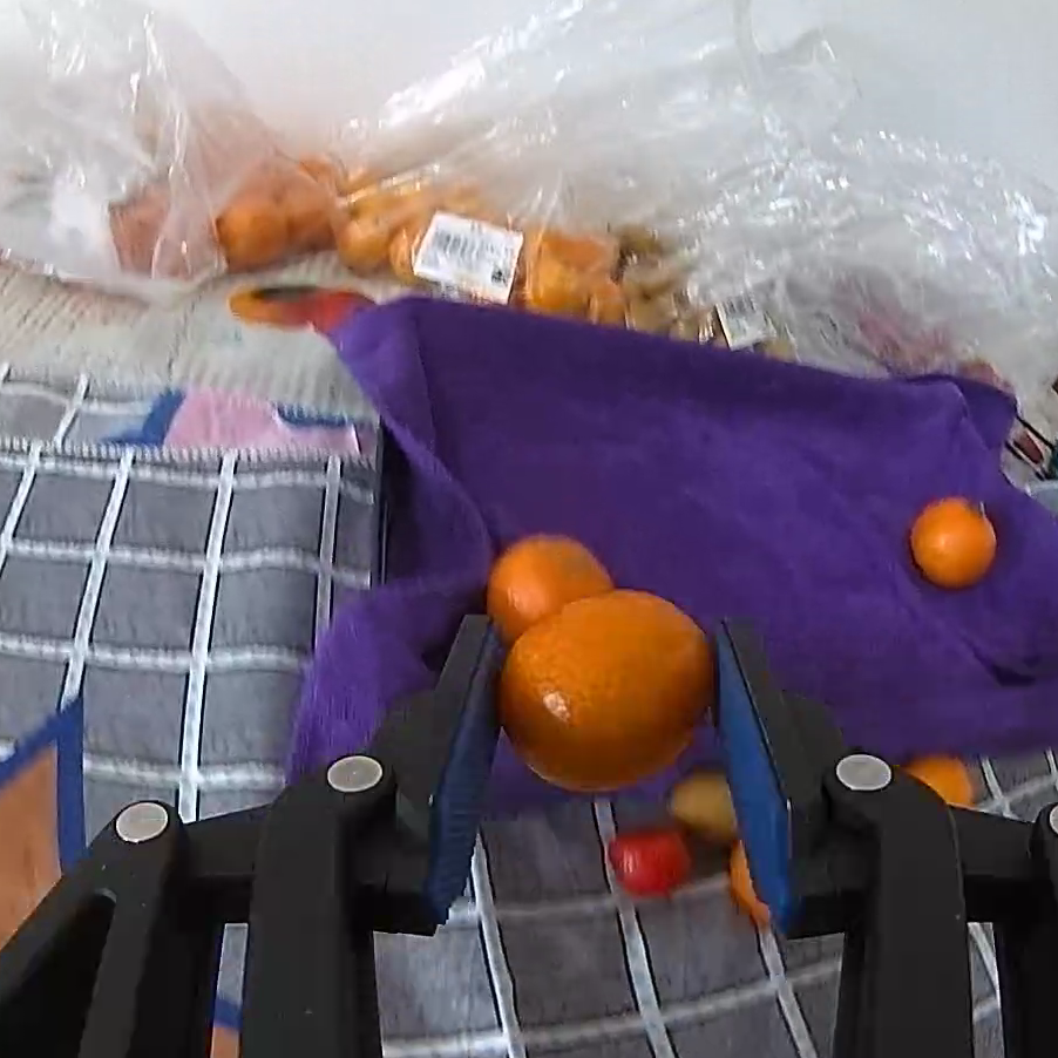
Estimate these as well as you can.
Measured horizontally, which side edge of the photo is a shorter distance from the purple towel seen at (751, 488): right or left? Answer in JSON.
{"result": "right"}
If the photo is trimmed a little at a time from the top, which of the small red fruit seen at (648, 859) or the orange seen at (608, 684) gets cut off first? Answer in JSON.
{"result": "the orange"}
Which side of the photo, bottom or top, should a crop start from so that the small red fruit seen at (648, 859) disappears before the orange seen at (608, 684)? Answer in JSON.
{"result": "bottom"}
